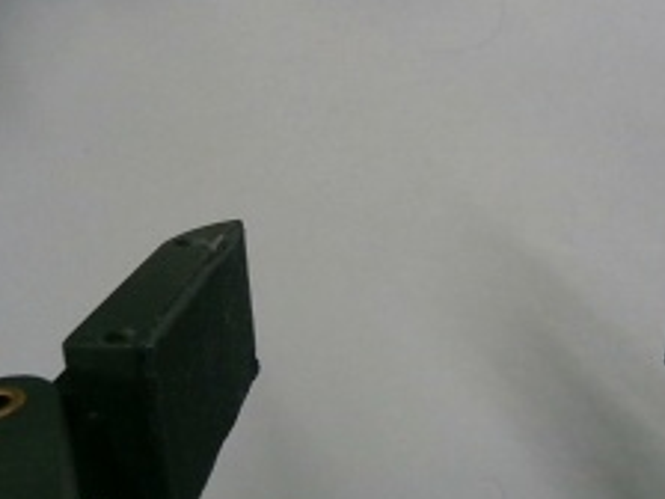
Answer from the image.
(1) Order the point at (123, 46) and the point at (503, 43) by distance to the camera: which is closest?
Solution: The point at (503, 43)
